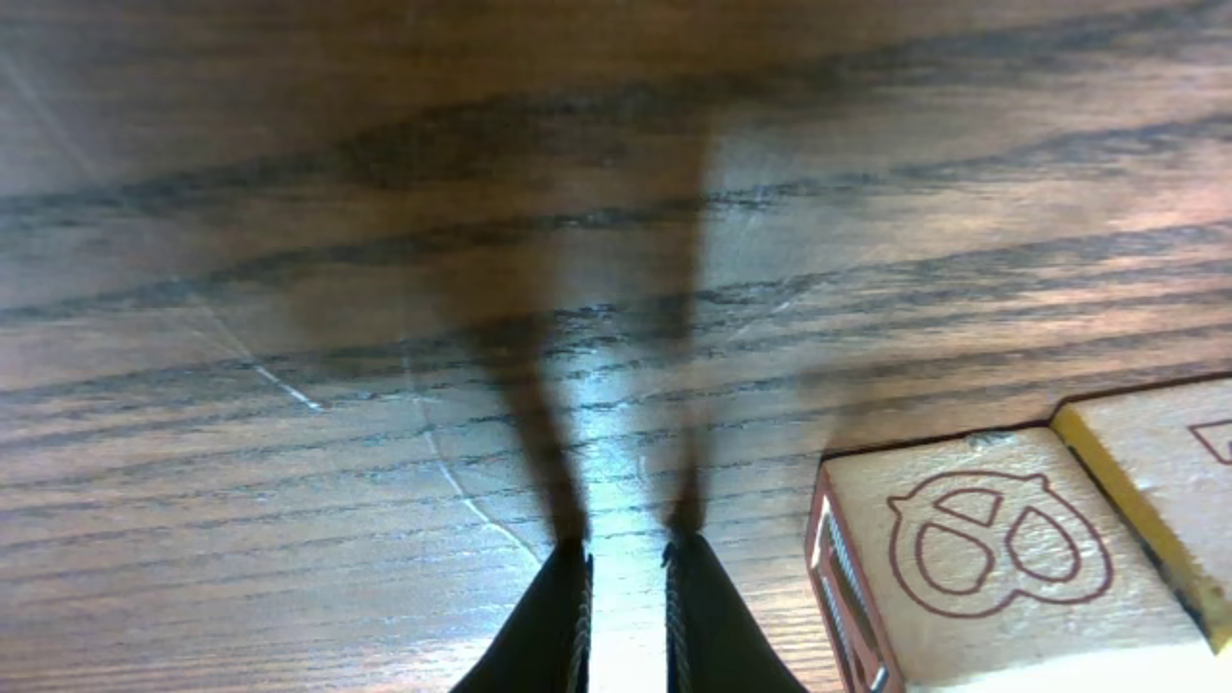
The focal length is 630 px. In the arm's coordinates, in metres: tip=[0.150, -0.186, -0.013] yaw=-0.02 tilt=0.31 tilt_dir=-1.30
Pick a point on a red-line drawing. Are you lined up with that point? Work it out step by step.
Red-line drawing: pixel (1015, 541)
Going straight down, the gripper lands at: (610, 555)
Gap right in the image ≈ 0.044 m
Gap up in the image ≈ 0.027 m
Image right, in the arm's axes = (cos(yaw), sin(yaw)) = (cos(-0.02), sin(-0.02)) = (1.000, -0.020)
Image up, in the arm's axes = (-sin(yaw), cos(yaw)) = (0.020, 1.000)
Move = gap right × image right + gap up × image up = 0.044 × (1.000, -0.020) + 0.027 × (0.020, 1.000) = (0.045, 0.026) m
Target = tip + move = (0.150, -0.186) + (0.045, 0.026) = (0.195, -0.160) m
Length of the move = √(0.045² + 0.026²) = 0.052 m
Lined up (within 0.02 m)? 0.052 ≥ 0.02, so no
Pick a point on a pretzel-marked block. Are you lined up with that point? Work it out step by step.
Pretzel-marked block: pixel (990, 586)
Going straight down, the gripper lands at: (610, 555)
Gap right in the image ≈ 0.039 m
Gap up in the image ≈ 0.026 m (measured parallel to the ground, though from here the point appears below the landing spot)
Image right, in the arm's axes = (cos(yaw), sin(yaw)) = (cos(-0.02), sin(-0.02)) = (1.000, -0.020)
Image up, in the arm's axes = (-sin(yaw), cos(yaw)) = (0.020, 1.000)
Move = gap right × image right + gap up × image up = 0.039 × (1.000, -0.020) + 0.026 × (0.020, 1.000) = (0.040, 0.025) m
Target = tip + move = (0.150, -0.186) + (0.040, 0.025) = (0.190, -0.161) m
Length of the move = √(0.040² + 0.025²) = 0.047 m
Lined up (within 0.02 m)? 0.047 ≥ 0.02, so no
